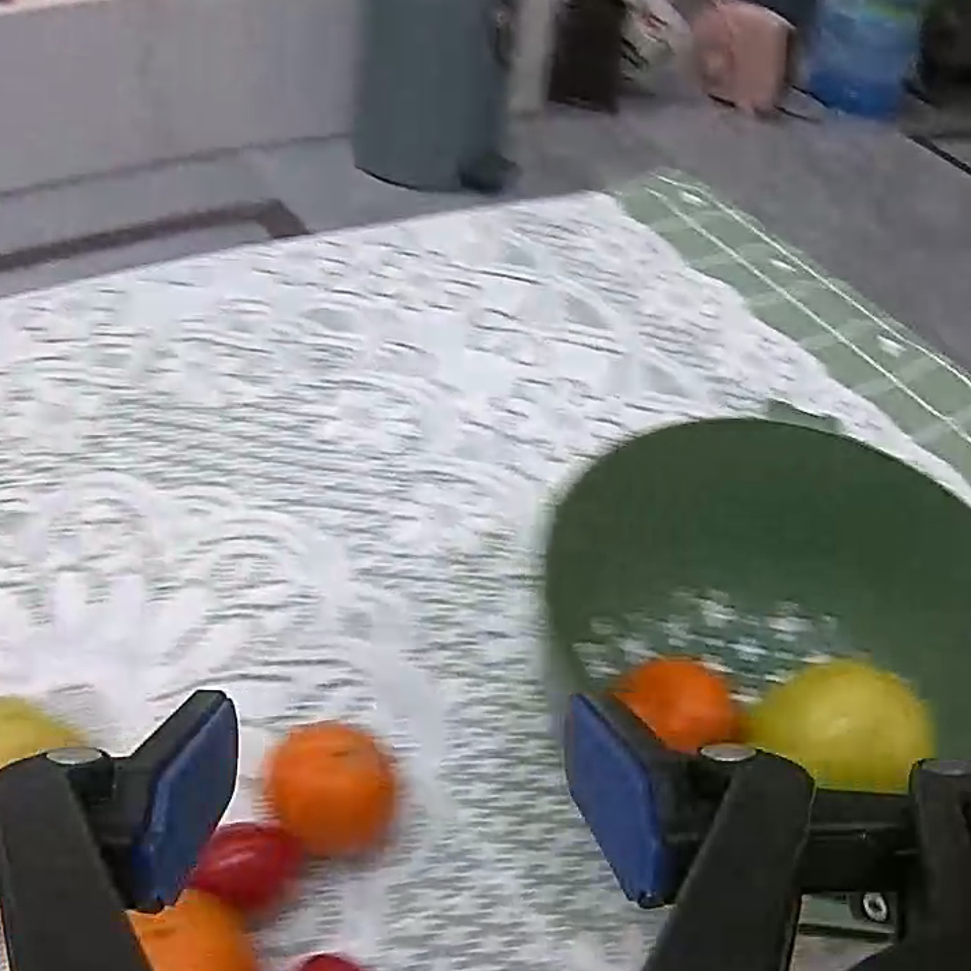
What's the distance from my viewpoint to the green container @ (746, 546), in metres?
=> Its depth is about 0.397 m.
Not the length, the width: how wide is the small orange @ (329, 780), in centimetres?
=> My estimate is 4.1 cm.
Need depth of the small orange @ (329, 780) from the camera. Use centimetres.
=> Maybe 29.9 cm.
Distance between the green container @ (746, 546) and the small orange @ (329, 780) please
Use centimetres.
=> Straight line: 20.0 cm.
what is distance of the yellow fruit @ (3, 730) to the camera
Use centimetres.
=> Estimated at 27.6 cm.
